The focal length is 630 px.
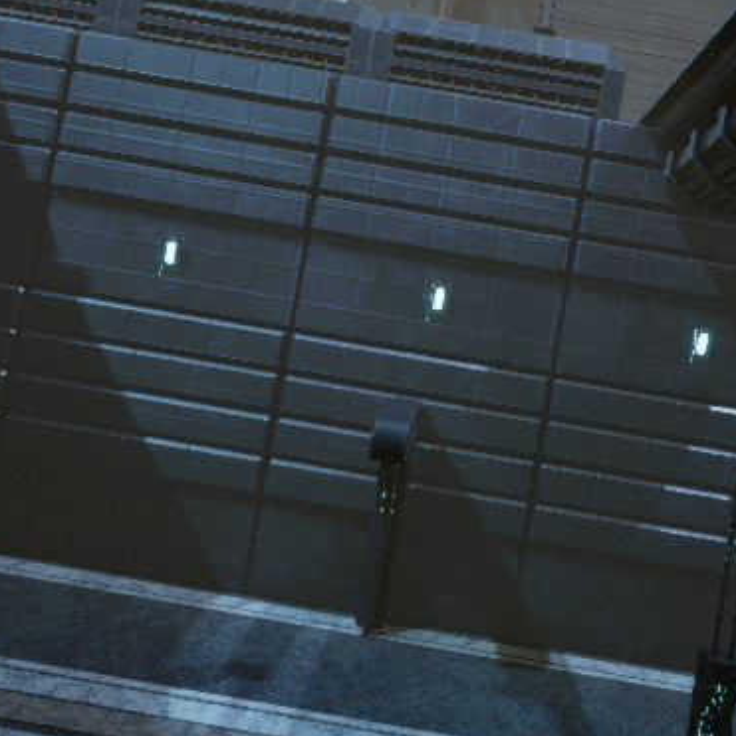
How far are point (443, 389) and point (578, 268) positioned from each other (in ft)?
13.3

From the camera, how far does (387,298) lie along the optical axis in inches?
568

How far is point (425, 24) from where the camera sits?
14.5 meters

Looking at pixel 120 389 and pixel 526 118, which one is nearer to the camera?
pixel 526 118

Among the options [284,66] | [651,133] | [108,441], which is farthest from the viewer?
[108,441]

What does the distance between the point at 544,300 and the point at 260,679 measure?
9238 millimetres

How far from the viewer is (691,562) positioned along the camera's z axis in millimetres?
13599

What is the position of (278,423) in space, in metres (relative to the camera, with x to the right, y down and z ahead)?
(-1.87, 1.15, 14.69)

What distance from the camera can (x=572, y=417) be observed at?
45.3 ft

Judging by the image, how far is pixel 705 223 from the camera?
13.1m

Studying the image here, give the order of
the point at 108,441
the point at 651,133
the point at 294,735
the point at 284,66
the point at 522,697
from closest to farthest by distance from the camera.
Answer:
1. the point at 294,735
2. the point at 522,697
3. the point at 651,133
4. the point at 284,66
5. the point at 108,441

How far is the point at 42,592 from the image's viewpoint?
14350mm

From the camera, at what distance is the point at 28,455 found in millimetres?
15580

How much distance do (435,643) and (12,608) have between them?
27.0 feet

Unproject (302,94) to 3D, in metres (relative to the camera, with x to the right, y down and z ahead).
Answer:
(-1.43, -6.25, 14.21)

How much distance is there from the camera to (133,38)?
15105 millimetres

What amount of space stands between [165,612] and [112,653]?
1.74 metres

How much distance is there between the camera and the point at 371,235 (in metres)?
14.2

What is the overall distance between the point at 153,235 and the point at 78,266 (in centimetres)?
185

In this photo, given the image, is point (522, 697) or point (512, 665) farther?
point (512, 665)

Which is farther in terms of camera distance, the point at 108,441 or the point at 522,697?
the point at 108,441

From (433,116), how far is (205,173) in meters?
5.38

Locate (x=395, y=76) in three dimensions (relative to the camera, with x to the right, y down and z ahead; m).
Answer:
(0.68, -6.87, 14.34)
